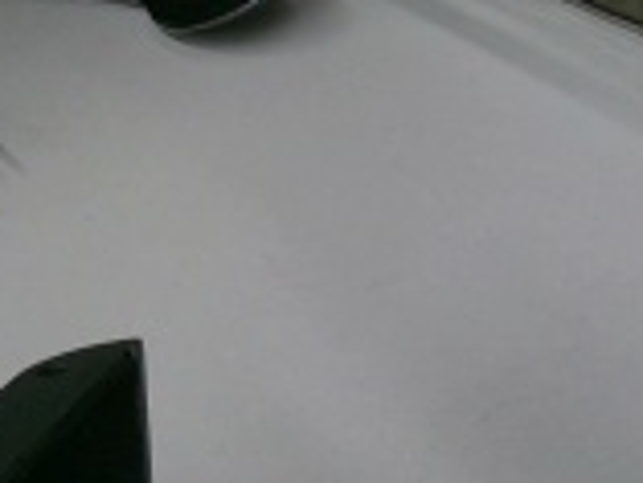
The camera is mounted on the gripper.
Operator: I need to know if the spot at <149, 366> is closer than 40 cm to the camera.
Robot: yes
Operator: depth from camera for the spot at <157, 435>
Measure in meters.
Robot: Maybe 0.16 m.
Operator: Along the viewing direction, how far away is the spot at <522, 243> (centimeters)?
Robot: About 18 cm from the camera.
